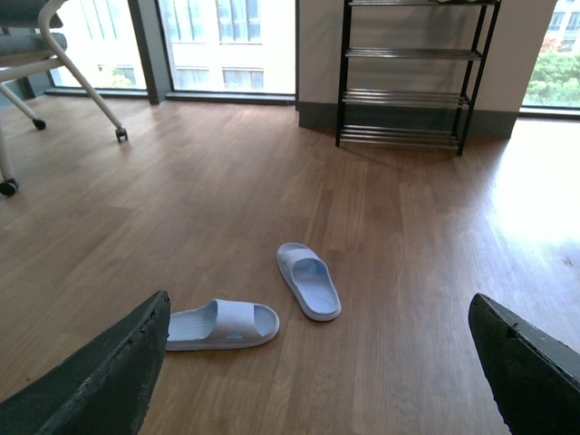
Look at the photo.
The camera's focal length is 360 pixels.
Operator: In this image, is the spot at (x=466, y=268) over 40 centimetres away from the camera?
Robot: yes
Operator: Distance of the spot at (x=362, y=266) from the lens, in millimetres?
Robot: 870 millimetres
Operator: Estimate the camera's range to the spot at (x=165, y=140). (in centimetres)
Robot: 156.8 centimetres
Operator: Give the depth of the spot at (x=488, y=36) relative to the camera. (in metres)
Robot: 1.251 metres
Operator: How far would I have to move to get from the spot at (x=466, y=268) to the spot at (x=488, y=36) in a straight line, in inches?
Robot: 35.3 inches
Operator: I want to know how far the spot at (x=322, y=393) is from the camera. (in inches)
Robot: 23.7 inches
